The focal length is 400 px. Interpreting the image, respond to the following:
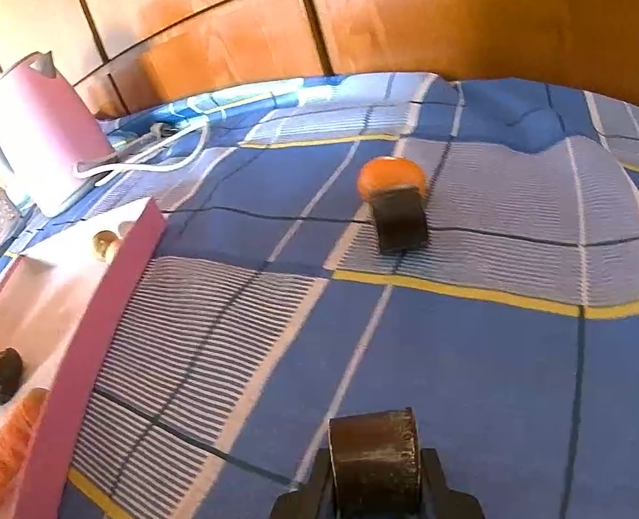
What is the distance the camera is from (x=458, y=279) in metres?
0.185

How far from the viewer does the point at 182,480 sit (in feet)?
0.448

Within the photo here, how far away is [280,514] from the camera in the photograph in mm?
76

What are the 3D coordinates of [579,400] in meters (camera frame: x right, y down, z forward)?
(0.097, 0.049, 0.118)

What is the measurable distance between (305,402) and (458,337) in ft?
0.229

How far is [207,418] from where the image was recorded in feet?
0.520

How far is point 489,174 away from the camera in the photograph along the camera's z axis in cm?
24.5

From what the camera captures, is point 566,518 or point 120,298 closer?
point 566,518

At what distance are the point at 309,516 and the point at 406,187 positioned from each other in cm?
16.4

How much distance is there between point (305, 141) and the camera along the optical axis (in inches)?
13.91

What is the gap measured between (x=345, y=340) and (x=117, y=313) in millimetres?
151

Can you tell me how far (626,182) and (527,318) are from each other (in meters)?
0.125

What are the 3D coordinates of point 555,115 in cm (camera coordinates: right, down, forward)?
(17.3, -12.2, 25.6)

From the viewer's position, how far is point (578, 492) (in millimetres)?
92

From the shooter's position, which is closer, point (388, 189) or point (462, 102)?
point (388, 189)

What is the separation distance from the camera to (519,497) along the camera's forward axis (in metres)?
0.099

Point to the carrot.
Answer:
[4, 452]

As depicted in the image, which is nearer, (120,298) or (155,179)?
(120,298)
